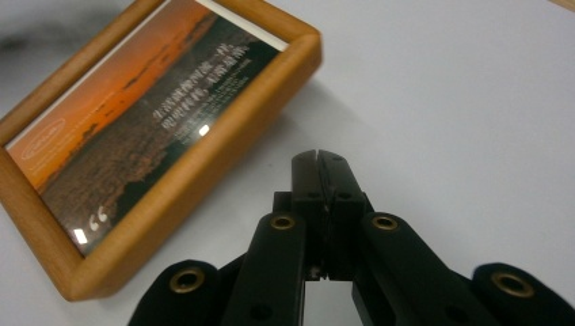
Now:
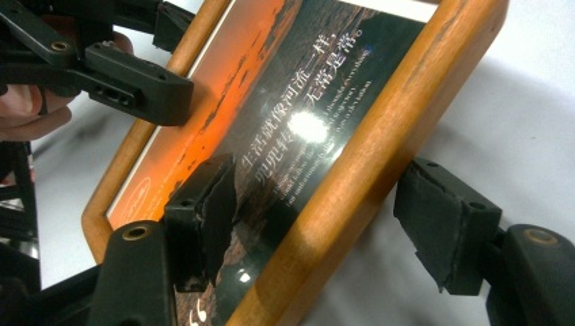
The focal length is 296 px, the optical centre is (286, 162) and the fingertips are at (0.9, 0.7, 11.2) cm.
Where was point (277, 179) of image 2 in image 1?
[178, 127]
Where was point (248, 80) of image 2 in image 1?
[168, 61]
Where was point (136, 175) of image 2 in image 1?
[49, 116]
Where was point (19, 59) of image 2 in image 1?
out of view
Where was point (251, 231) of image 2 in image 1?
[153, 159]
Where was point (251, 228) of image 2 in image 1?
[153, 157]
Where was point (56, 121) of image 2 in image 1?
out of view
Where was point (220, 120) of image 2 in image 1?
[140, 84]
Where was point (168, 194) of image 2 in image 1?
[82, 133]
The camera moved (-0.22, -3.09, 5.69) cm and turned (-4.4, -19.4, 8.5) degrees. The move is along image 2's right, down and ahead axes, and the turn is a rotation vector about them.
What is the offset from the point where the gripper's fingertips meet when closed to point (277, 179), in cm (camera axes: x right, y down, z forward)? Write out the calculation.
Match in image 1: (178, 127)
Lens distortion: small
Without the rotation = (178, 127) rotated by (4.4, 19.4, -8.5) degrees = (277, 115)
Parallax in y = 115 - 179 = -64 px
Pixels from centre = 115 - 162 = -47 px
Depth = (focal length * move down - pixels from centre * move ahead) / parallax = (296 * (-3.09) - (-47) * 5.69) / (-64) = (-914.64 - (-267.43)) / (-64) = -647.21 / (-64) = 10.1 cm
Right of the camera = (x - centre x) * depth / focal length = (277 - 286) * 10.1 / 296 = -0.3 cm
Down from the camera = (y - centre y) * depth / focal length = (179 - 162) * 10.1 / 296 = 0.6 cm
Offset = (right, down, depth) - fingertips = (-0.3, 0.6, 10.1) - (0.9, 0.7, 11.2) = (-1.2, -0.1, -1.1) cm
Between the fingers? yes
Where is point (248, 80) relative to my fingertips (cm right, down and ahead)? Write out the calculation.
Match in image 1: (168, 61)
Lens distortion: small
Without the rotation = (168, 61) rotated by (4.4, 19.4, -8.5) degrees = (258, 55)
Parallax in y = 55 - 80 = -25 px
Pixels from centre = 55 - 162 = -107 px
Depth = (focal length * move down - pixels from centre * move ahead) / parallax = (296 * (-3.09) - (-107) * 5.69) / (-25) = (-914.64 - (-608.83)) / (-25) = -305.81 / (-25) = 12.2 cm
Right of the camera = (x - centre x) * depth / focal length = (248 - 286) * 12.2 / 296 = -1.6 cm
Down from the camera = (y - centre y) * depth / focal length = (80 - 162) * 12.2 / 296 = -3.4 cm
Offset = (right, down, depth) - fingertips = (-1.6, -3.4, 12.2) - (0.9, 0.7, 11.2) = (-2.5, -4.1, 1.0) cm
Between the fingers? no
